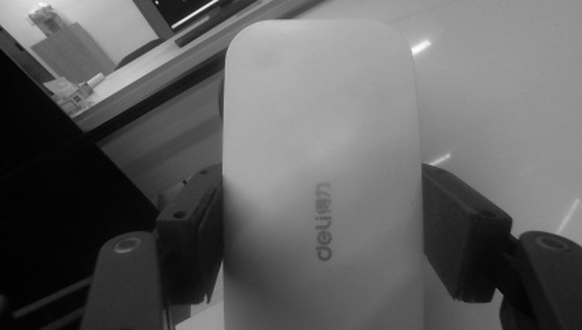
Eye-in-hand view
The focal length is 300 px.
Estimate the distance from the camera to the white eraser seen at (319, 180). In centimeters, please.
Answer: about 9.0cm
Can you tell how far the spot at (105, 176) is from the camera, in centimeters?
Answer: about 100.7cm
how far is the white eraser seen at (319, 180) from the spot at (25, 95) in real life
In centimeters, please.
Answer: about 106.6cm
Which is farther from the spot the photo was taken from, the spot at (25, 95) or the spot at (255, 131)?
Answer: the spot at (25, 95)
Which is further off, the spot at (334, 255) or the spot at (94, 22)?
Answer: the spot at (94, 22)
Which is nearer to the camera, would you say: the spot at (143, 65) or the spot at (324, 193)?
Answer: the spot at (324, 193)
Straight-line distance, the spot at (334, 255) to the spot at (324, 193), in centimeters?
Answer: about 1.8cm
